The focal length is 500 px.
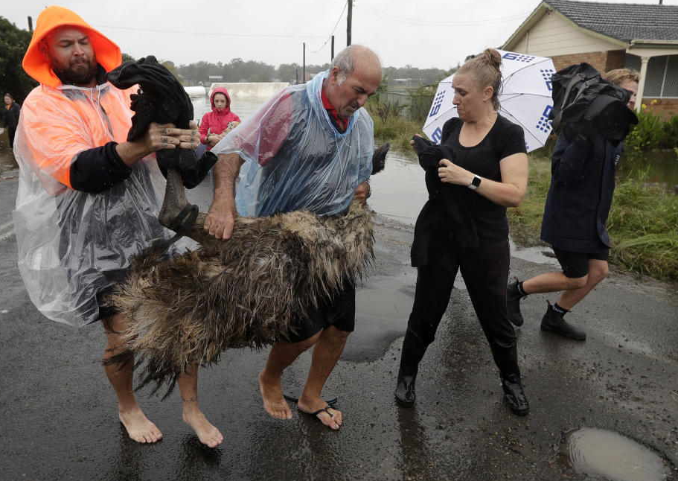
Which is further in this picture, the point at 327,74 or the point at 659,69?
the point at 659,69

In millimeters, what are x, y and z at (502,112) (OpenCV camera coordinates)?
(1186, -926, 3664)

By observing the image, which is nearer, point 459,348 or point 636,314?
point 459,348

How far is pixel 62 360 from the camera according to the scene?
356 centimetres

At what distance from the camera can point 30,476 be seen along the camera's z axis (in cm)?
243

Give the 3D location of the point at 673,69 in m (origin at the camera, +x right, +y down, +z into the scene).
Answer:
(12.28, -6.27, 18.59)

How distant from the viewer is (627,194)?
7146 mm

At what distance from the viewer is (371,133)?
9.56 feet

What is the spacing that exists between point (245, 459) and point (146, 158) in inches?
62.9

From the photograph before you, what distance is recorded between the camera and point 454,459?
2.65 meters

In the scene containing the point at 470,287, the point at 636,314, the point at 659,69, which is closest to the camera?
the point at 470,287

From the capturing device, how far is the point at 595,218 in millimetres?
3637

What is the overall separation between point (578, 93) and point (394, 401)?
2.31 m

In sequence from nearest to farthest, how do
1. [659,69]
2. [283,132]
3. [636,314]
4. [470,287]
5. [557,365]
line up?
[283,132] → [470,287] → [557,365] → [636,314] → [659,69]

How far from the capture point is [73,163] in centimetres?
210

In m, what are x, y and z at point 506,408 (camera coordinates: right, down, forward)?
(1.02, 1.03, 3.10)

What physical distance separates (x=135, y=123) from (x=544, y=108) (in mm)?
2748

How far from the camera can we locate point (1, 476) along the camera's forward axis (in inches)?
95.1

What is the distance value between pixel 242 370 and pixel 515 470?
5.98ft

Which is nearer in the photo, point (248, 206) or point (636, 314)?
point (248, 206)

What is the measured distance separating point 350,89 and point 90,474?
7.48 ft

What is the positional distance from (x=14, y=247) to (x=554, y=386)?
19.8 feet

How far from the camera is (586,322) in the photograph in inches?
172
